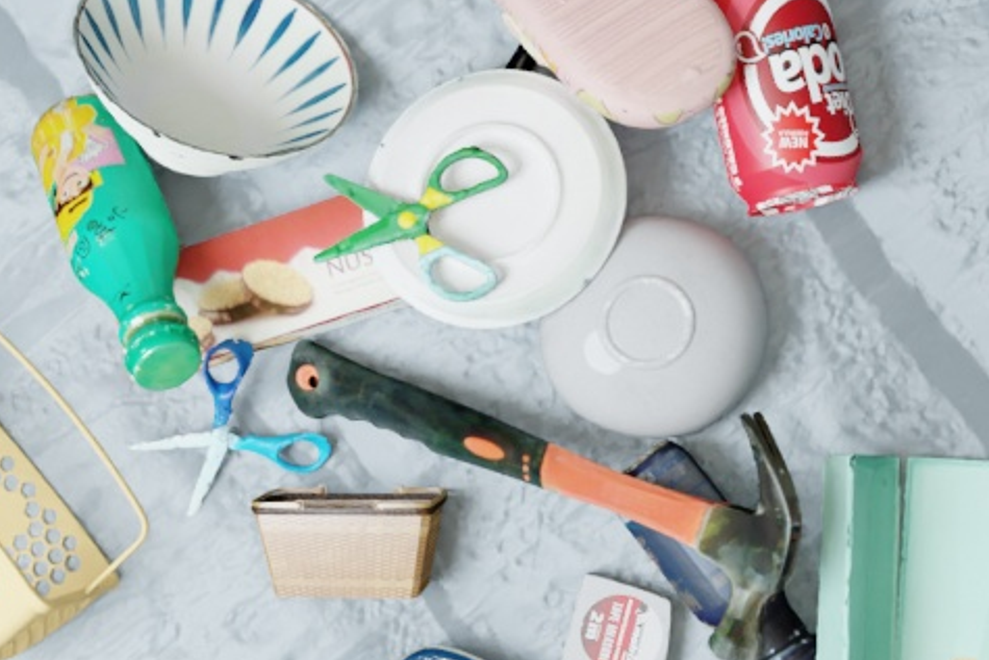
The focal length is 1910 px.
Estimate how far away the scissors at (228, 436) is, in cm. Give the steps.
Edges: (209, 347), (313, 473)
Actual size across the view ~ 10.3 cm
Size in pixels = sqrt((313 - 209)**2 + (473 - 347)**2) = 163 px
Distance from the camera = focal length * actual size / size in pixels = 1910 * 10.3 / 163 = 120.7 cm
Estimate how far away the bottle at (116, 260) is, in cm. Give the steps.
Edges: (66, 98), (177, 387)
Actual size across the view ~ 18.8 cm
Size in pixels = sqrt((177 - 66)**2 + (387 - 98)**2) = 310 px
Distance from the camera = focal length * actual size / size in pixels = 1910 * 18.8 / 310 = 115.8 cm
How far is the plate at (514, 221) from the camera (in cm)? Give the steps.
Edges: (361, 181), (627, 181)
Actual size across the view ~ 15.6 cm
Size in pixels = 627 - 361 = 266 px
Distance from the camera = focal length * actual size / size in pixels = 1910 * 15.6 / 266 = 112.0 cm
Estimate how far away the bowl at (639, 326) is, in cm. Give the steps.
Edges: (539, 326), (767, 326)
Actual size across the view ~ 13.3 cm
Size in pixels = 767 - 539 = 228 px
Distance from the camera = focal length * actual size / size in pixels = 1910 * 13.3 / 228 = 111.4 cm
